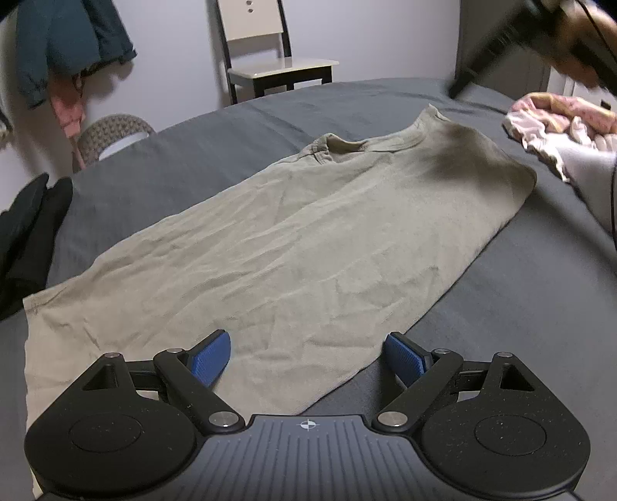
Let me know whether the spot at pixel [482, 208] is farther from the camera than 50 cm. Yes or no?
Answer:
no
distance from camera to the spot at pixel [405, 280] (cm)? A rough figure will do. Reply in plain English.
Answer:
Measured from the camera, the spot at pixel [405, 280] is 17 cm away.
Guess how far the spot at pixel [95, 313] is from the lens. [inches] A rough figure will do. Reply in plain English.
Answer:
The spot at pixel [95, 313] lies at roughly 6 in from the camera.
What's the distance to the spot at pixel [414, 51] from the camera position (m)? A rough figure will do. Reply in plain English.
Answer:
From where the picture was taken, the spot at pixel [414, 51] is about 1.68 m away.
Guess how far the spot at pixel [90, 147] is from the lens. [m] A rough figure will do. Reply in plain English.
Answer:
Relative to the camera, the spot at pixel [90, 147] sits at a depth of 1.08 m.
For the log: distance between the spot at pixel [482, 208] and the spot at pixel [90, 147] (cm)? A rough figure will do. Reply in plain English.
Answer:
The 3D distance between the spot at pixel [482, 208] and the spot at pixel [90, 147] comes to 167 cm.
